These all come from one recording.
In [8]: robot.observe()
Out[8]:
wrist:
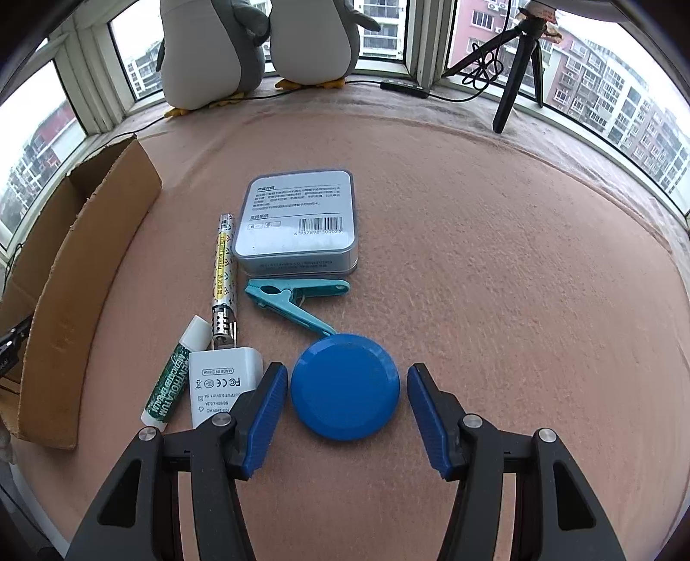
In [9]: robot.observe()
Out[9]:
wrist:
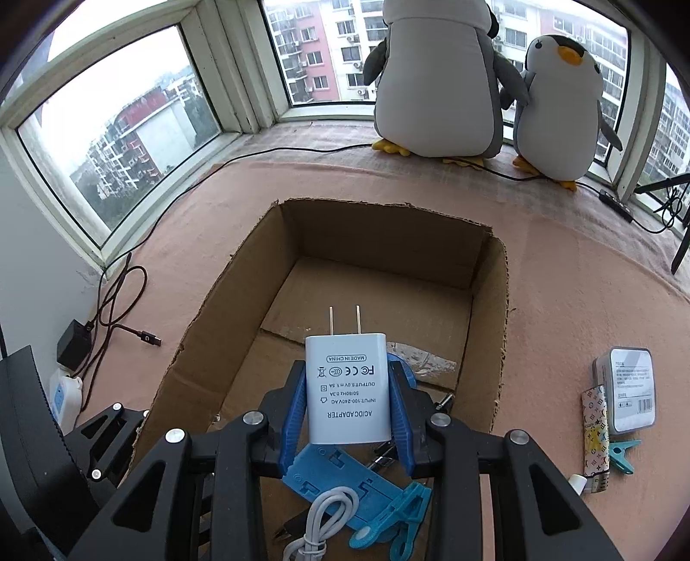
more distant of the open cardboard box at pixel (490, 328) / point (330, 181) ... point (330, 181)
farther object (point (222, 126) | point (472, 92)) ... point (222, 126)
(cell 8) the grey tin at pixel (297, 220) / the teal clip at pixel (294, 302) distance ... 4.5 cm
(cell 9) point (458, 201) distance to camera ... 25.5 cm
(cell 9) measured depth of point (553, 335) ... 16.3 cm
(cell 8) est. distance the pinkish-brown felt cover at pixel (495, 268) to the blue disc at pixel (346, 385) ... 12.1 cm
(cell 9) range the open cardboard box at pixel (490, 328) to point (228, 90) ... 59.3 cm
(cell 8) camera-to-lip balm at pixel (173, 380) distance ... 11.3 cm
